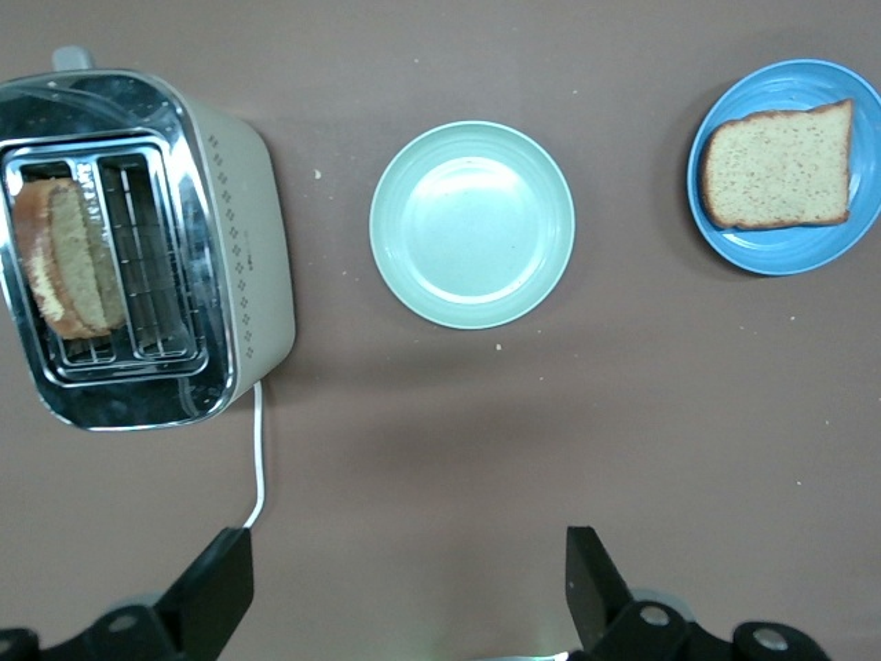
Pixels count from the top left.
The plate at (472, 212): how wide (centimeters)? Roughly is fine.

20 centimeters

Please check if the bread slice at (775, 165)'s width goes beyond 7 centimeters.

yep

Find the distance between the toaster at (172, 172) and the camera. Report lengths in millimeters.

356 millimeters

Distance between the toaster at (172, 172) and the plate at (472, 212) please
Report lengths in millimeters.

274 millimeters

